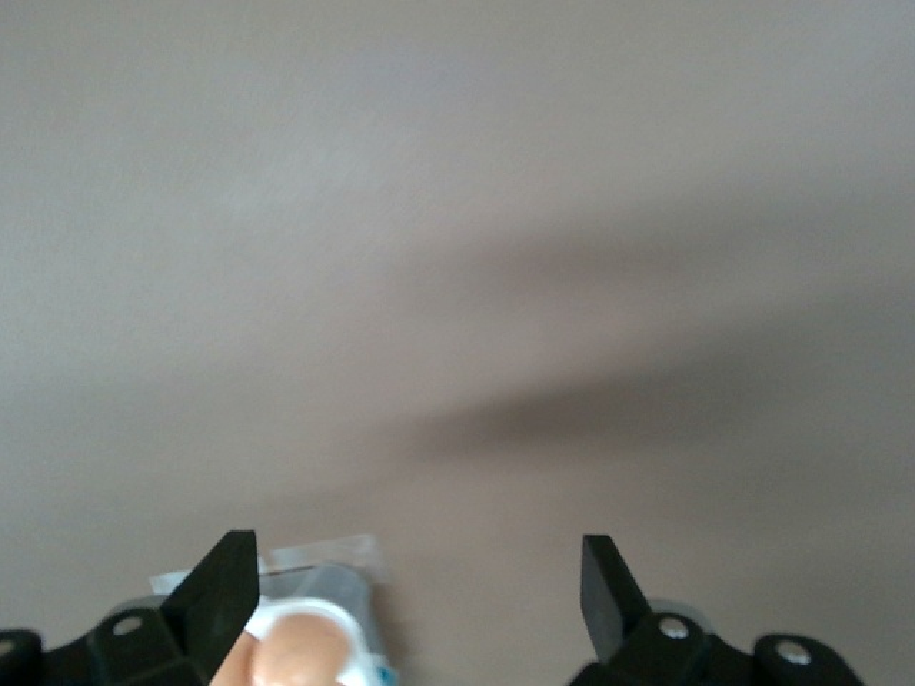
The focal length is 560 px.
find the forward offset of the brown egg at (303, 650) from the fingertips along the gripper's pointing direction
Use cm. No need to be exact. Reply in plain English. The forward distance from the fingertips along the approach axis to the brown egg at (303, 650) is 8 cm.
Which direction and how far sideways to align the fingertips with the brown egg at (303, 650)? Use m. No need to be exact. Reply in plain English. The left/right gap between the gripper fingers and the brown egg at (303, 650) measures 0.06 m left.
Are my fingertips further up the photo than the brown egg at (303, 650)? Yes.
